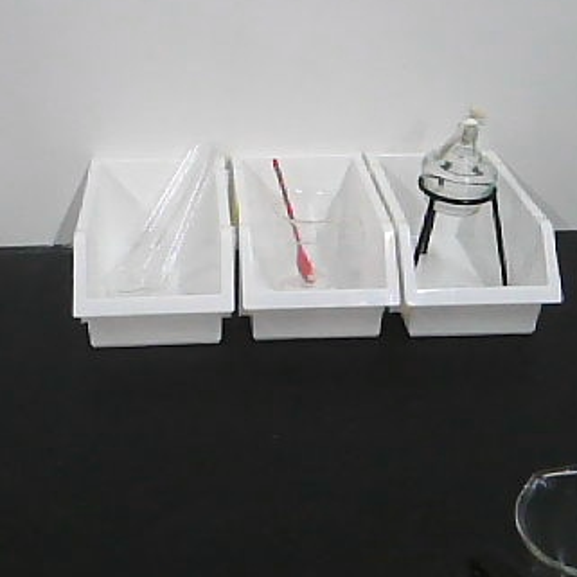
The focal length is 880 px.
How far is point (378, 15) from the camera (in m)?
0.975
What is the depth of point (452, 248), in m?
1.050
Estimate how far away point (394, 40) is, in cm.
99.0
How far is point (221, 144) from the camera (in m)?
1.029
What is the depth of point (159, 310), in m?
0.852
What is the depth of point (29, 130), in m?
1.001
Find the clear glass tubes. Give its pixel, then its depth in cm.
(148, 259), 99.7 cm
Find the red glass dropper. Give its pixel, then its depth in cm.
(304, 263), 98.5 cm
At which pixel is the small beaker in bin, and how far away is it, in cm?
(313, 239), 101.3 cm
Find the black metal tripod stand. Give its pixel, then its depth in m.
(430, 202), 1.036 m
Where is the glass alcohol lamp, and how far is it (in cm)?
(461, 159), 90.4 cm
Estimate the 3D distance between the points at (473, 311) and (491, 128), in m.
0.259
